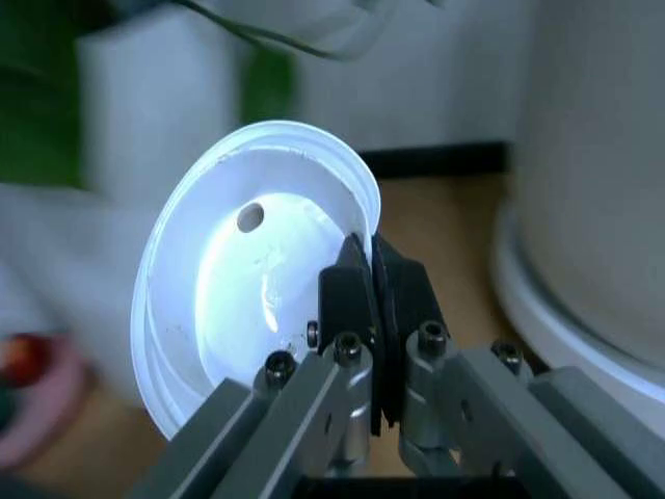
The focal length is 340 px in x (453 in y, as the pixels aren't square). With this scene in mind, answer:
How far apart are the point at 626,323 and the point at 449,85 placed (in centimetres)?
52.4

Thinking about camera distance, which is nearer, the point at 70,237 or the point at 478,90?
the point at 70,237

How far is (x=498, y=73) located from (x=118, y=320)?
775 mm

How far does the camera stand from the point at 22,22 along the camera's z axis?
0.892 ft

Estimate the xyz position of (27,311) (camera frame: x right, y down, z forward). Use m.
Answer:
(-0.374, 0.054, 0.411)

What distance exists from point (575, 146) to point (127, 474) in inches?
23.57

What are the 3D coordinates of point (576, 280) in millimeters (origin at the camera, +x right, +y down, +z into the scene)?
(244, 20, 331)

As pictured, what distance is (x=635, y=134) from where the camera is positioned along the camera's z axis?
9.78 inches

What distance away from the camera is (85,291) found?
406 millimetres

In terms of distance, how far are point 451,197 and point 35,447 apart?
80.0 cm

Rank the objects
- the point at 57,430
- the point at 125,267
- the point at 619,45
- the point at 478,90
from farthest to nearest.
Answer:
the point at 478,90 > the point at 57,430 > the point at 125,267 > the point at 619,45

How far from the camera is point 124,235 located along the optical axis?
407 mm

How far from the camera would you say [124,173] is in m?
0.390

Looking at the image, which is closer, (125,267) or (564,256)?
(564,256)

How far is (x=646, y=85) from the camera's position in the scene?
9.20 inches

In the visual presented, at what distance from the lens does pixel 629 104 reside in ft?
0.801

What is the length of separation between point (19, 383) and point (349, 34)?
789mm

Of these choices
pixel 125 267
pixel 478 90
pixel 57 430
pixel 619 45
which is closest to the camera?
pixel 619 45

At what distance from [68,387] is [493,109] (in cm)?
92.5

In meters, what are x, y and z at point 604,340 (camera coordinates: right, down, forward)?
(0.292, 0.070, 0.355)

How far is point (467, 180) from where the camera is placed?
746 mm

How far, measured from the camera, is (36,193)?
0.339 meters
